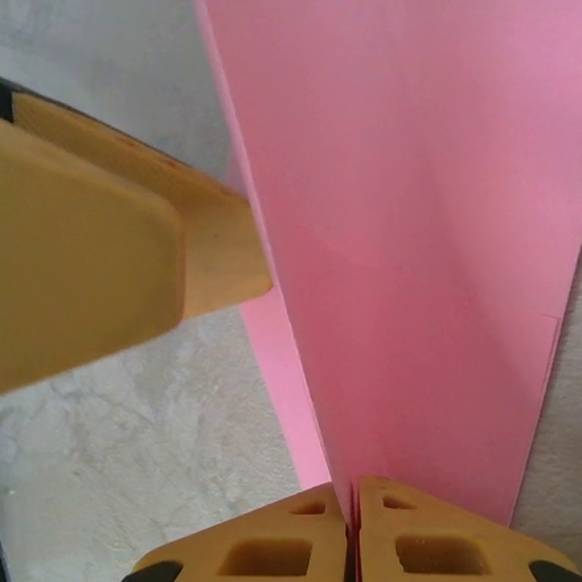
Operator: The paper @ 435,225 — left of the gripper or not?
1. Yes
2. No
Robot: 2
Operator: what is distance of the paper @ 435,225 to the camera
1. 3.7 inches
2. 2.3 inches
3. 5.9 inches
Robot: 1
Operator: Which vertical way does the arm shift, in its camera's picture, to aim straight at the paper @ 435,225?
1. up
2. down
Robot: 1
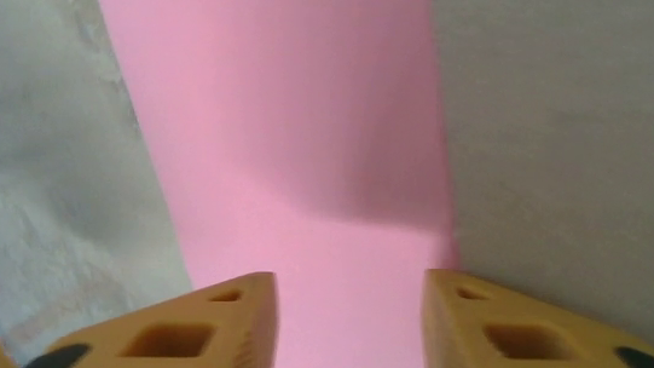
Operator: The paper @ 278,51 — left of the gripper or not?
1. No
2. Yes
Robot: 2
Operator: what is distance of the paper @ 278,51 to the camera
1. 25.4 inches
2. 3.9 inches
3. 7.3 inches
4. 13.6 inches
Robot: 2
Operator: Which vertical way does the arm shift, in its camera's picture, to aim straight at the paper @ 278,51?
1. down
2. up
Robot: 2
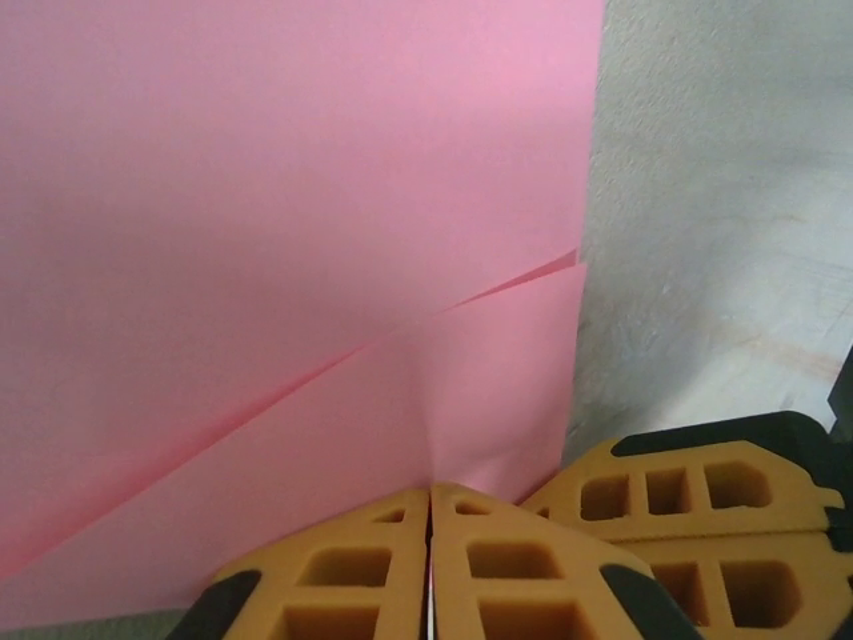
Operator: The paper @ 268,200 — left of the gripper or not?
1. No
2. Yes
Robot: 2
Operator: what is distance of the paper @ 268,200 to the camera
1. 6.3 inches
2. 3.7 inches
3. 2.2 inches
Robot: 3
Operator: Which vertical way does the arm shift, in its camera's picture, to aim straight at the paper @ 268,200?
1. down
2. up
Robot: 2
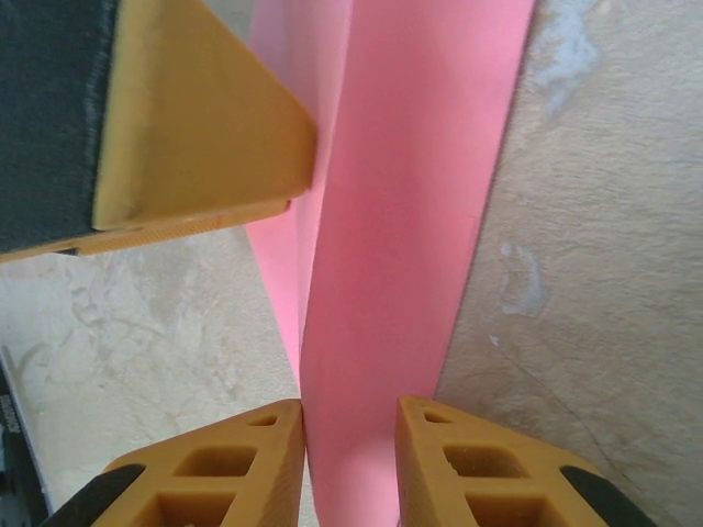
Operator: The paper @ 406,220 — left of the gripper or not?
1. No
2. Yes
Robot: 1
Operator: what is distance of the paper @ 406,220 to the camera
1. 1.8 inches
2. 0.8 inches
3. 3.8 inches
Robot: 3
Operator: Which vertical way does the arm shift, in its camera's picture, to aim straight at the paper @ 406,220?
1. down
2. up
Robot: 2
